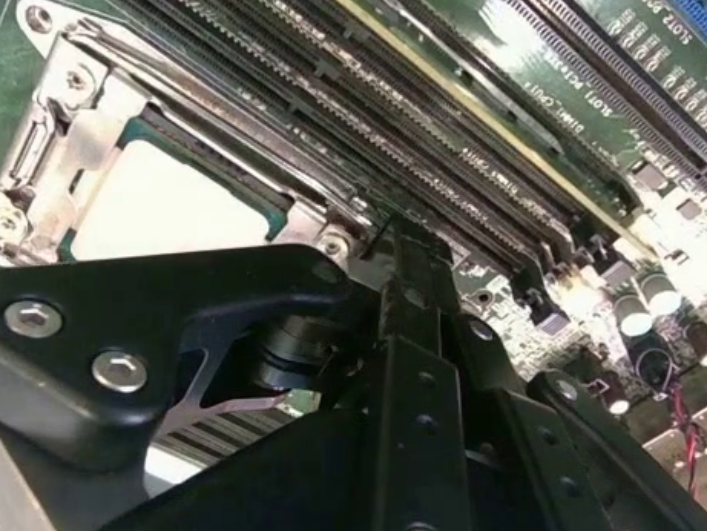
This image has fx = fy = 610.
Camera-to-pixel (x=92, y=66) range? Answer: 135 millimetres
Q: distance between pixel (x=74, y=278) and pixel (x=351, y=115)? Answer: 78 millimetres
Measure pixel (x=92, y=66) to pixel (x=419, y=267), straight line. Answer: 85 millimetres
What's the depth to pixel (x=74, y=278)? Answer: 83 millimetres
